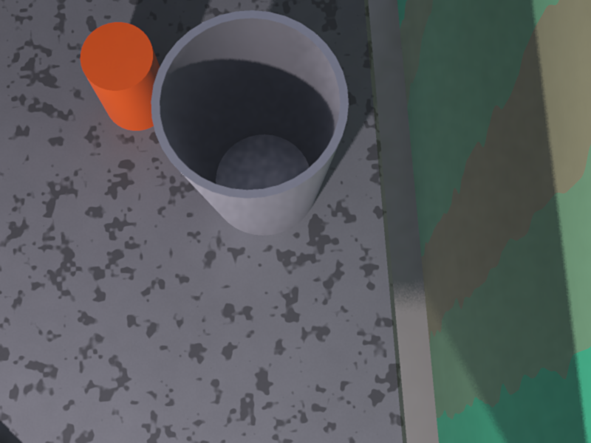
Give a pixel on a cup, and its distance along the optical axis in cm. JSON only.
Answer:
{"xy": [252, 116], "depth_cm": 47.7}

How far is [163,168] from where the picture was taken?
49.8cm

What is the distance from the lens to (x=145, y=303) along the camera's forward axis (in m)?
0.485

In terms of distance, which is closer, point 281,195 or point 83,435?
point 281,195

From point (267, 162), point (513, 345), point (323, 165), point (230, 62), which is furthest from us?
point (513, 345)

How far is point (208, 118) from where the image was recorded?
453mm

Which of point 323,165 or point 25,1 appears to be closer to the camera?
point 323,165

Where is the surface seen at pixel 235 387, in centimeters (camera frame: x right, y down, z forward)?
(-2.6, 7.2, 47.6)

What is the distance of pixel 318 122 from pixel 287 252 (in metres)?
0.072

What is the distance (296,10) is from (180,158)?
0.146 m

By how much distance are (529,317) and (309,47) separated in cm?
41.4

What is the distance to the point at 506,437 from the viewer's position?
34.70 inches

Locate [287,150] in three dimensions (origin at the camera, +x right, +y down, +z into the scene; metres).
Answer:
(-0.004, -0.032, 0.495)

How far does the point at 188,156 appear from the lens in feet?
1.409

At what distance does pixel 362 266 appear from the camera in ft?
1.597

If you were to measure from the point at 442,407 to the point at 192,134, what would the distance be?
91.3 cm

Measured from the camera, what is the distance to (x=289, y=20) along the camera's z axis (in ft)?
1.294

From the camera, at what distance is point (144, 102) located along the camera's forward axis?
47.2 centimetres
